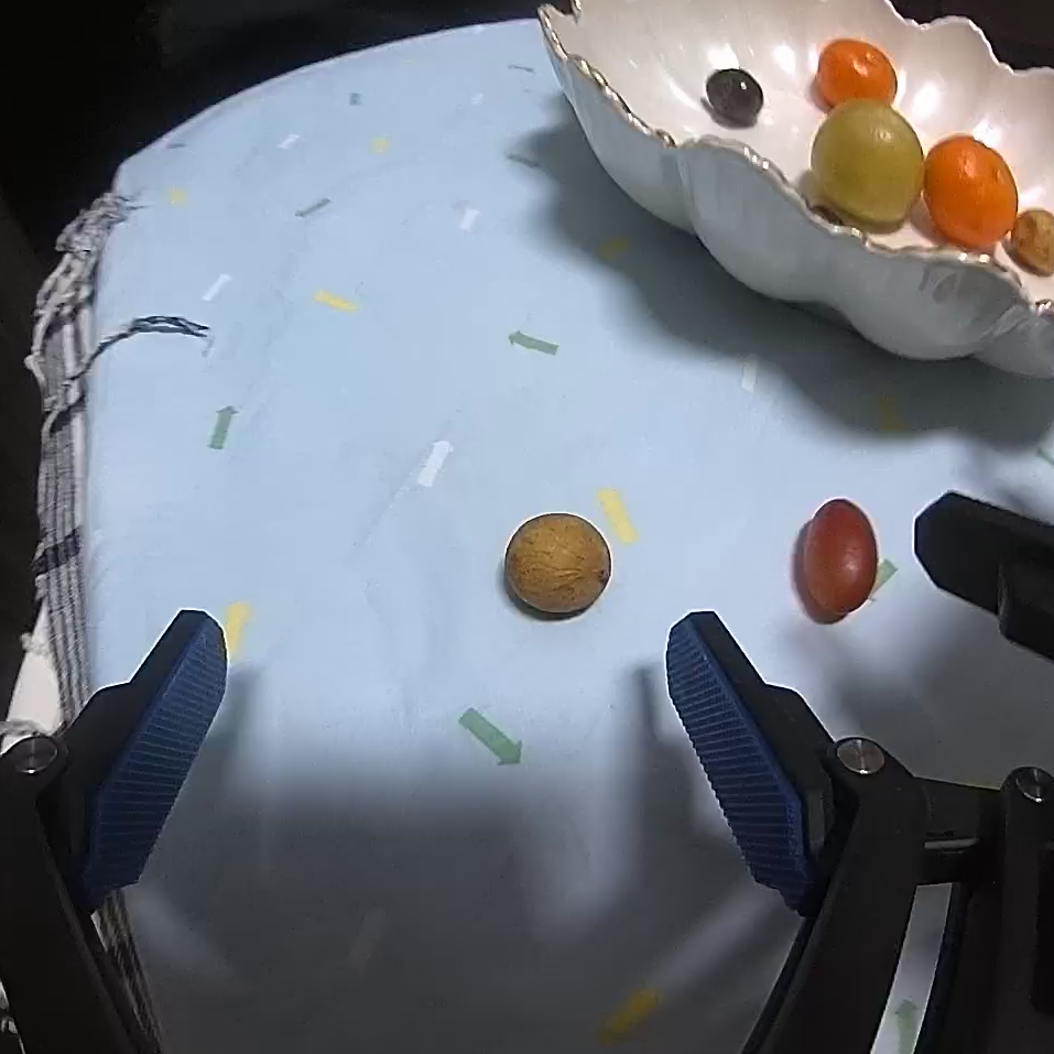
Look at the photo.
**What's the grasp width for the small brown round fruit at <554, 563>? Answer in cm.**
2 cm

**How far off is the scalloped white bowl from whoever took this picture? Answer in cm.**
26 cm

